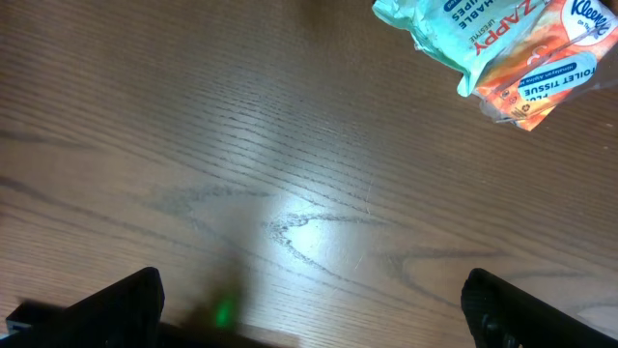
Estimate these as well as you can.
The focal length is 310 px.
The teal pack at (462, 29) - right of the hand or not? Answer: Yes
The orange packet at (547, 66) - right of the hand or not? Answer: Yes
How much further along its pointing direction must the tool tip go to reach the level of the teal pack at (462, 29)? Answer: 11.9 cm
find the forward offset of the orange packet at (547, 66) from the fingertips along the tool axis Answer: 12.3 cm
